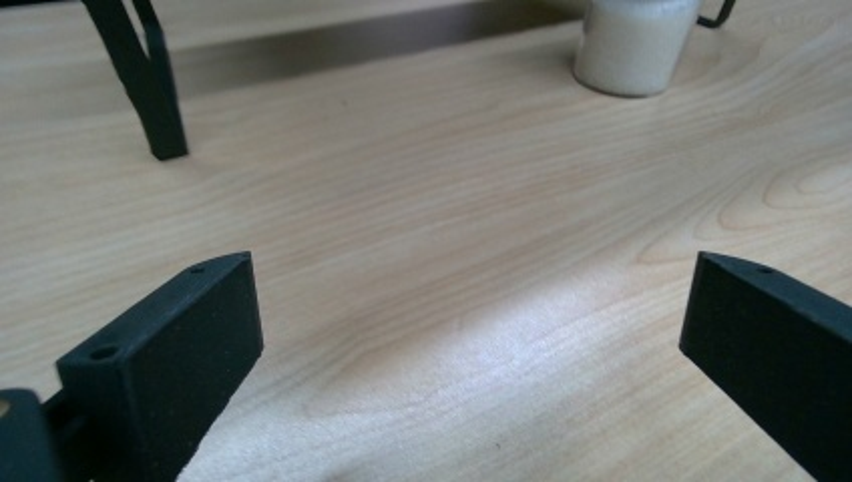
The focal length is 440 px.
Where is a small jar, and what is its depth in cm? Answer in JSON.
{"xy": [635, 47], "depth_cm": 34.1}
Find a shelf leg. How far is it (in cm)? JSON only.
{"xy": [151, 91], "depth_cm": 26.9}
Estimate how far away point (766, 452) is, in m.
0.16
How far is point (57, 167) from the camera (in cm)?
29.1
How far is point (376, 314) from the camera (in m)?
0.21
